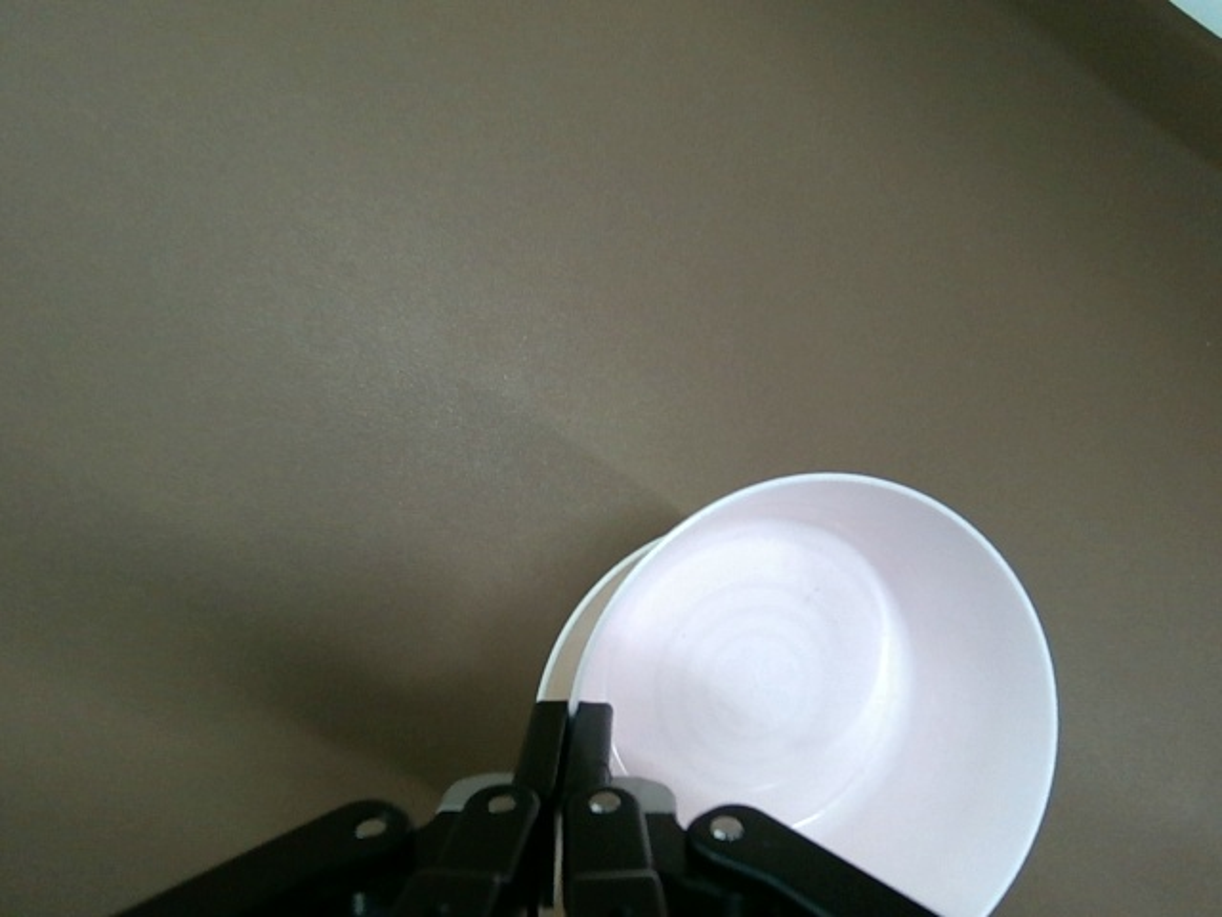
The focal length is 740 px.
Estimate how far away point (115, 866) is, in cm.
21.1
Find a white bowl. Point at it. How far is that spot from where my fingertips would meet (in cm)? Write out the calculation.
Where the fingertips would meet: at (570, 746), depth: about 16.4 cm
White bowl: at (821, 658), depth: about 20.5 cm
Forward = object depth - fingertip depth = 20.5 - 16.4 = 4.1 cm
Right of the fingertips: about 6.7 cm
Down from the fingertips: about -0.9 cm
Distance = sqrt(forward^2 + right^2 + down^2) = sqrt(4.1^2 + 6.7^2 + (-0.9)^2) = 7.9 cm
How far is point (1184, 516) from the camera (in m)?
0.299
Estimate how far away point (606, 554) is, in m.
0.246
